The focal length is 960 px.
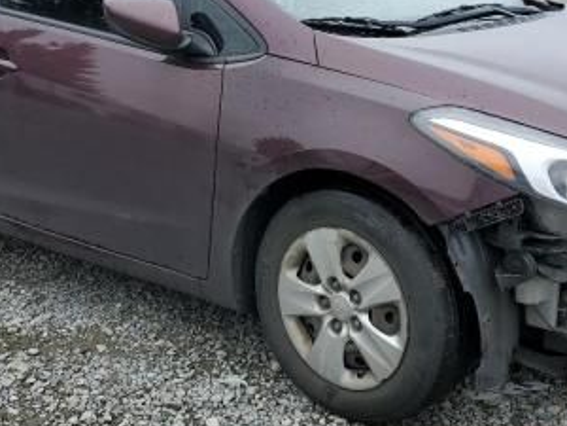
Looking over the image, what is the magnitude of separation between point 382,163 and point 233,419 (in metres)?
0.94

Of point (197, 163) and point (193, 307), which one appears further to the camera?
point (193, 307)

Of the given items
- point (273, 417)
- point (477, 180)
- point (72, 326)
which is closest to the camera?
point (477, 180)

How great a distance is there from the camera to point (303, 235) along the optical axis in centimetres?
284

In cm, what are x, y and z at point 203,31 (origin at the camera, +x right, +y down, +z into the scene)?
(-26, -58, 305)

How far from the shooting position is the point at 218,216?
3.02 m

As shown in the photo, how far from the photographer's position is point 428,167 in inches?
101

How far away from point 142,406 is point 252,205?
0.72 metres

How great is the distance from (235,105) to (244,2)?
339 millimetres

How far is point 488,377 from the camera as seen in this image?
2.65m

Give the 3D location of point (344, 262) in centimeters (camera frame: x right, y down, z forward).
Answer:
(18, 14, 278)

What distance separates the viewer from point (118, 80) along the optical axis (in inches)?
126

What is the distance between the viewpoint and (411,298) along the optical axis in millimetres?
2648

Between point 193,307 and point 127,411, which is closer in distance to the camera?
point 127,411

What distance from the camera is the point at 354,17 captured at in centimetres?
308

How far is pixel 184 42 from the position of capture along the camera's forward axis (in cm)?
298

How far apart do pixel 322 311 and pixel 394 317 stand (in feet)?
0.78

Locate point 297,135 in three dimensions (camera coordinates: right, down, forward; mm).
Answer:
(41, -225, 2782)

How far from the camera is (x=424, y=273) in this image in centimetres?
261

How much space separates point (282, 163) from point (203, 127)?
331mm

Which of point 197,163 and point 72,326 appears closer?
point 197,163

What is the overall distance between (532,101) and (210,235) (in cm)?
108

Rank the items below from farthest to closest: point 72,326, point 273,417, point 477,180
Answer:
point 72,326 > point 273,417 > point 477,180
